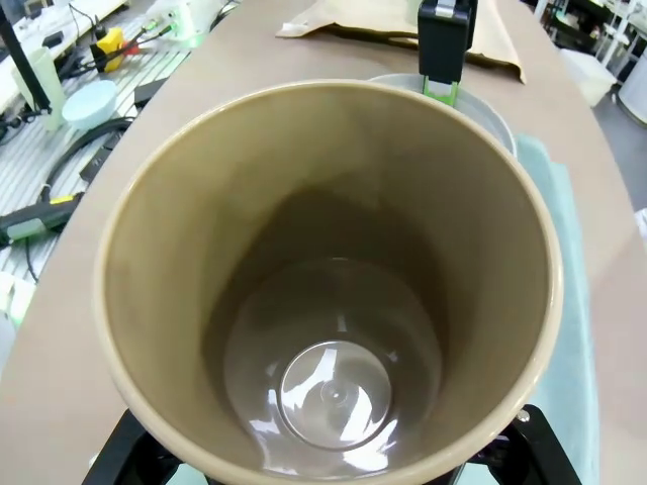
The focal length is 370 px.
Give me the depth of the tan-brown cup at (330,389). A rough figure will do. It's about 6 in away.
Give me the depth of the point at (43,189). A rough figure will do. It's about 18 in away.
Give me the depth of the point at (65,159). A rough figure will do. It's about 20 in away.
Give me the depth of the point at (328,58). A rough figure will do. It's about 17 in away.
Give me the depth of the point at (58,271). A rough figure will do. It's about 10 in away.
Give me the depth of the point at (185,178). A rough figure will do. It's about 4 in away.
